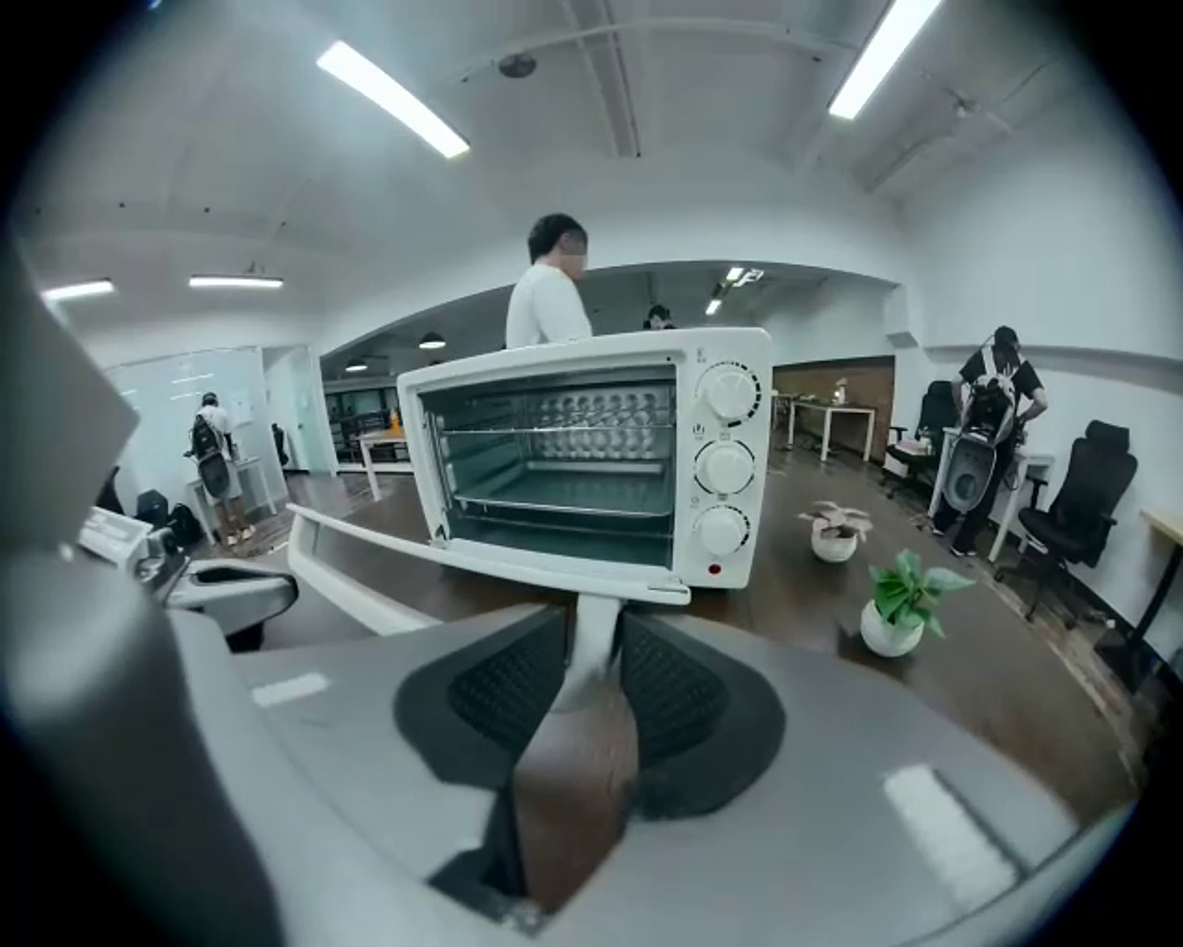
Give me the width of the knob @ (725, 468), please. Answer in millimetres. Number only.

49

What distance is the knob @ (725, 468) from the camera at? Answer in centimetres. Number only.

22.4

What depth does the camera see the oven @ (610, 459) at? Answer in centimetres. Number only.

52.8

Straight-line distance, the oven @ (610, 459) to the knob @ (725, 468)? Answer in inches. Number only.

12.4

